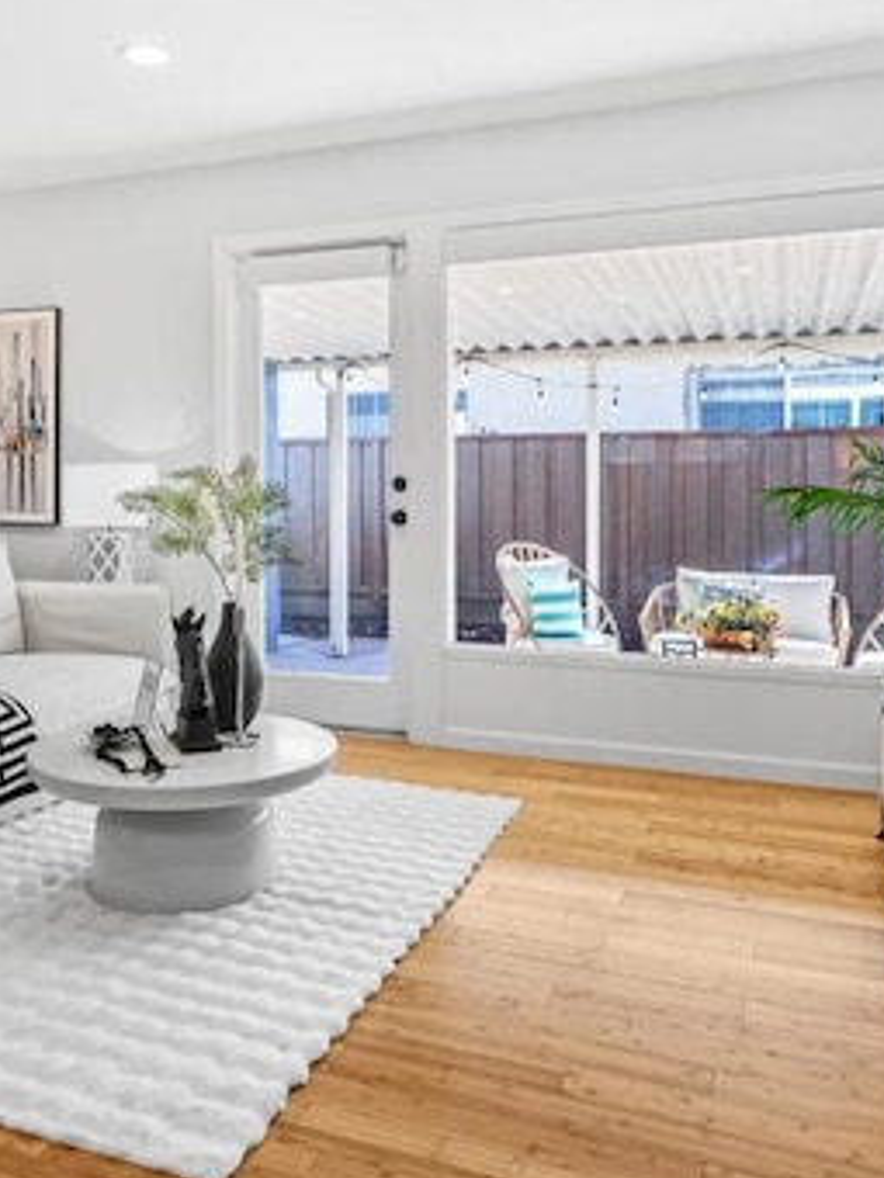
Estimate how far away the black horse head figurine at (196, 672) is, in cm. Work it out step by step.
Endpoints: (180, 610), (199, 753)
Physical size ≈ 36.2 cm
Size in pixels = √((199 − 180)² + (753 − 610)²) = 144 px
Focal length ≈ 1060 px
Depth = focal length × physical size ÷ size in pixels = 1060 × 36.2 ÷ 144 = 266.5 cm
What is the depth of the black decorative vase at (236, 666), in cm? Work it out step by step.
Endpoints: (226, 601), (244, 734)
Physical size ≈ 34.6 cm
Size in pixels = √((244 − 226)² + (734 − 601)²) = 134 px
Depth = focal length × physical size ÷ size in pixels = 1060 × 34.6 ÷ 134 = 273.7 cm
